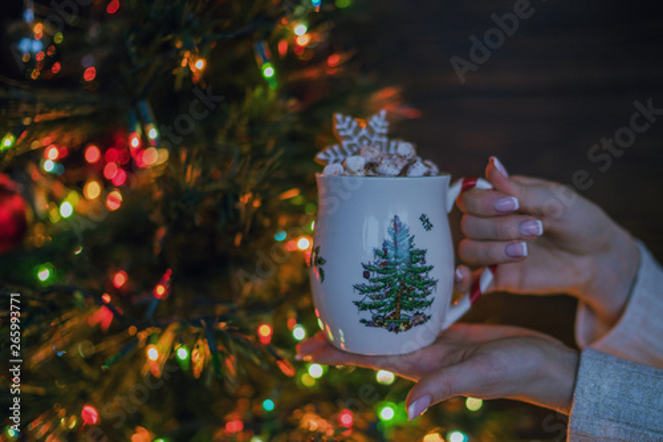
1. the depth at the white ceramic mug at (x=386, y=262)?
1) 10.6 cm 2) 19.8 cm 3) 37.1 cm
3)
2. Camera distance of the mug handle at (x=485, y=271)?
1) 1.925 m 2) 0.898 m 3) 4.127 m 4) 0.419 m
4)
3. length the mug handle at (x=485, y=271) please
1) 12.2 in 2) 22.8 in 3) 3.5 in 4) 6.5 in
3)
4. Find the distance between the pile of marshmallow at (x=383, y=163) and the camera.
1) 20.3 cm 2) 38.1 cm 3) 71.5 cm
2)
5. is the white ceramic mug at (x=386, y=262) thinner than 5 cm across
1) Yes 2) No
2)
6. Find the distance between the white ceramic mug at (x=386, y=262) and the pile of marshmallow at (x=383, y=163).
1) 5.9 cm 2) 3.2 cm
1)
